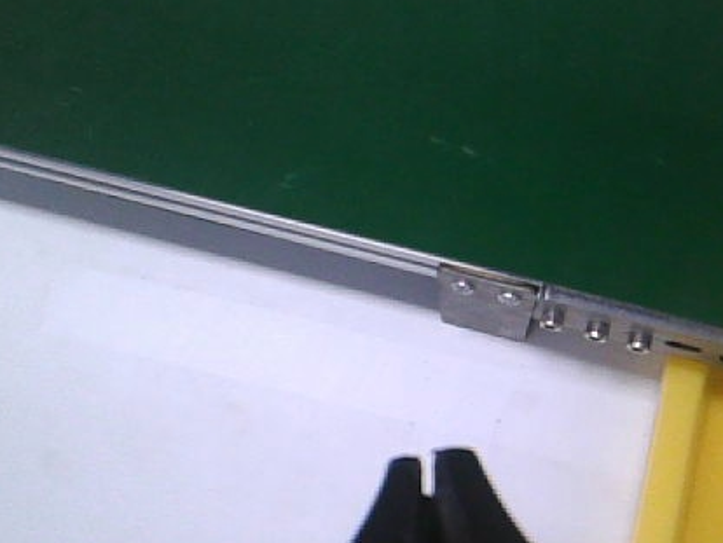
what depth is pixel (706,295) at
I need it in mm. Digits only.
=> 263
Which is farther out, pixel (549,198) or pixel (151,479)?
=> pixel (151,479)
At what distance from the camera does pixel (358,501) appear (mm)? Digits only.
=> 320
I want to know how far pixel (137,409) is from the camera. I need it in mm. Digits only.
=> 340
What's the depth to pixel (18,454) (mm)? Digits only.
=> 339
